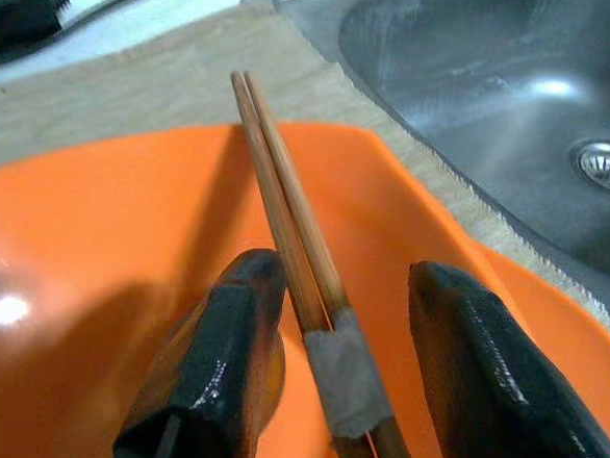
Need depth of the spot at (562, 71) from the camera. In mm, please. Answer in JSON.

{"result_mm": 530}

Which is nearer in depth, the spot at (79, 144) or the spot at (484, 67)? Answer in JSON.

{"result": "spot at (79, 144)"}

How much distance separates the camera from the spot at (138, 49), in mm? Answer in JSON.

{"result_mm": 311}

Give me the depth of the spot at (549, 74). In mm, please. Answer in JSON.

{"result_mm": 531}

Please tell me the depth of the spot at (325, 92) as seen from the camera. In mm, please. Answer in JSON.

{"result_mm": 269}

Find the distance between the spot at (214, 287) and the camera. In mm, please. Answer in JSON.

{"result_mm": 78}

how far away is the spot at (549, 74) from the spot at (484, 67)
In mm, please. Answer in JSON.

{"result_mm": 117}

